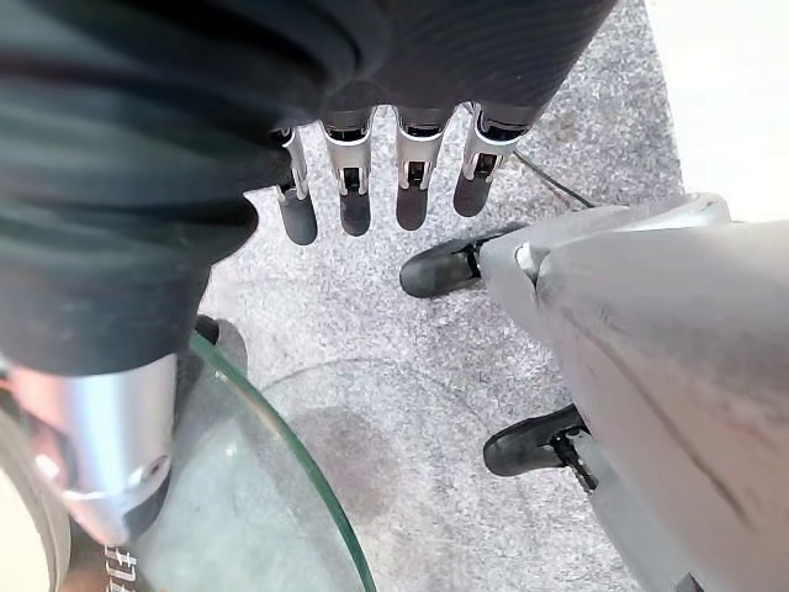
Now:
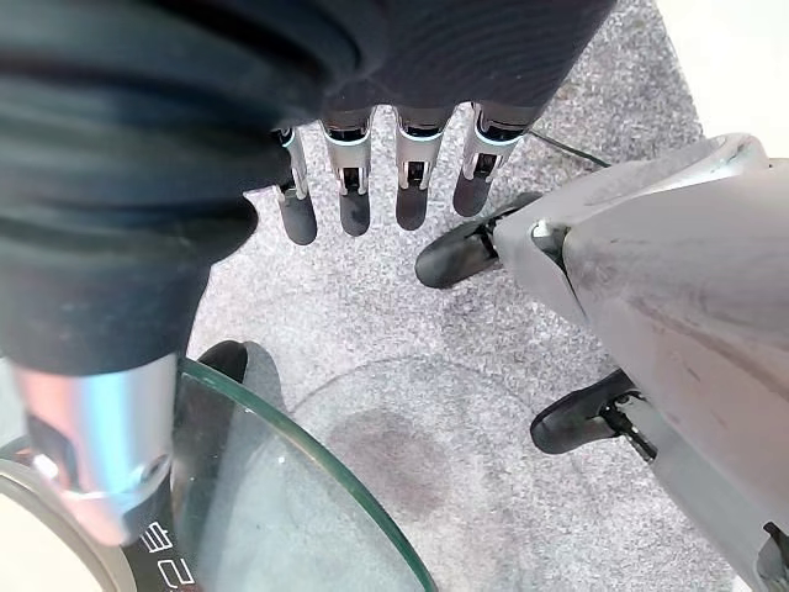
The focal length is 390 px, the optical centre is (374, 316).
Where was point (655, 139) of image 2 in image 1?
[640, 195]
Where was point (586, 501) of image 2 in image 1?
[525, 527]
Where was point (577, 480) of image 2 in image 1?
[520, 505]
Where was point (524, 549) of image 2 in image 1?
[459, 566]
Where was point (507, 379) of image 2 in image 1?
[469, 396]
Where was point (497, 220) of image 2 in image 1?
[484, 242]
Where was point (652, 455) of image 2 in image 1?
[592, 487]
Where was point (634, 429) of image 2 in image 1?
[579, 461]
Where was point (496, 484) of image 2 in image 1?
[442, 497]
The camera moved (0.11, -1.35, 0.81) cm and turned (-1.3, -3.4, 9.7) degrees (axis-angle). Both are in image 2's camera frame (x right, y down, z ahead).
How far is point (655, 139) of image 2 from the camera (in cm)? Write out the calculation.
Match in image 1: (640, 195)
Lens distortion: small
With the camera's turn undone = (640, 195) rotated by (1.3, 3.4, -9.7) degrees = (651, 132)
Disparity in y = 132 - 139 = -7 px, too small to triangulate
Depth by eye ≈ 47.8 cm
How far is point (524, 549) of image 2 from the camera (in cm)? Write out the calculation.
Match in image 1: (459, 566)
Lens distortion: small
With the camera's turn undone = (459, 566) rotated by (1.3, 3.4, -9.7) degrees = (523, 538)
Disparity in y = 538 - 549 = -11 px
Pixels from centre = 538 - 316 = 222 px
Depth = (focal length × move down - pixels from centre × move ahead) / disparity = (390 × (-1.35) - 222 × 0.81) / (-11) = (-526.5 - 179.82) / (-11) = -706.32 / (-11) = 64.2 cm
